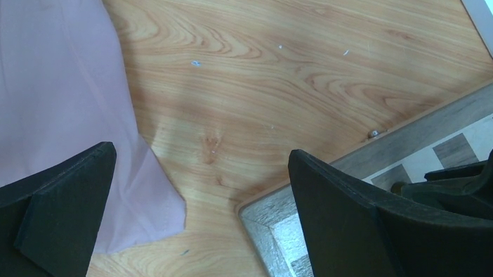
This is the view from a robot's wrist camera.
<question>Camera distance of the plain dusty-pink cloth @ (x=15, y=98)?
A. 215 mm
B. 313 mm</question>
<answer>A. 215 mm</answer>
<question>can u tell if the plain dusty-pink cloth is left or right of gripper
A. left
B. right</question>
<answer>A. left</answer>
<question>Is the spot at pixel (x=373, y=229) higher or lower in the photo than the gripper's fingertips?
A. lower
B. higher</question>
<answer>A. lower</answer>
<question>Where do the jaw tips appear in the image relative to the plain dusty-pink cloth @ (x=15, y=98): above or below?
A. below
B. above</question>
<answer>A. below</answer>
